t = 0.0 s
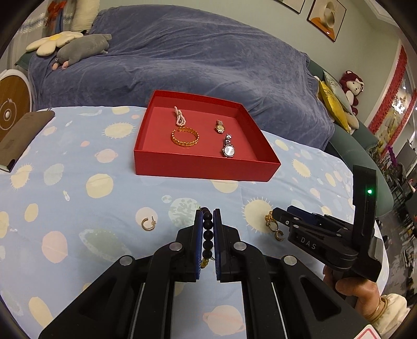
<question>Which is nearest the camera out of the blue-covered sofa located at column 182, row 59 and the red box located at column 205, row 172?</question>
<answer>the red box</answer>
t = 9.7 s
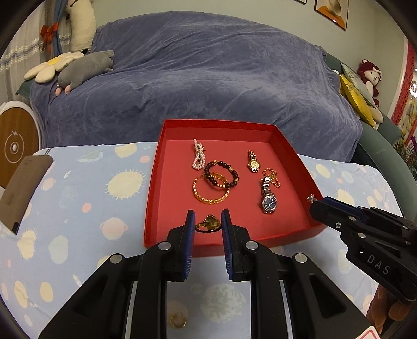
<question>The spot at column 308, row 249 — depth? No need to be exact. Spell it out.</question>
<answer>nineteen centimetres</answer>
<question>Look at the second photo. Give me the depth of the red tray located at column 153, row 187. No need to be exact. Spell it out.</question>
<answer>twenty centimetres</answer>
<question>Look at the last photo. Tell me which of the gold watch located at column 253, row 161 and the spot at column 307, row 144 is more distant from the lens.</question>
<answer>the spot at column 307, row 144</answer>
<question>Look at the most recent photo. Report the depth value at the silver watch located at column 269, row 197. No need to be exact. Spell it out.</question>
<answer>twenty-three centimetres</answer>
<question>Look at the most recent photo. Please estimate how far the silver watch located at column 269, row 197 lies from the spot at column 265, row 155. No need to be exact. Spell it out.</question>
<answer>twelve centimetres</answer>
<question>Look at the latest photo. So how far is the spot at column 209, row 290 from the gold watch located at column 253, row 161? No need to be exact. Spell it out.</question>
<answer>twenty-three centimetres</answer>
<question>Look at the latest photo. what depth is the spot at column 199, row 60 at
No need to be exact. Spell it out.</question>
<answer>eighty-two centimetres</answer>
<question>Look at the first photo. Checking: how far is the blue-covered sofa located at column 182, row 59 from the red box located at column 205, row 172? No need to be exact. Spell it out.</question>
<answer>ninety-seven centimetres</answer>
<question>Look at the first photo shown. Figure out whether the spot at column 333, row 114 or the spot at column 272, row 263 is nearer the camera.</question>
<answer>the spot at column 272, row 263</answer>
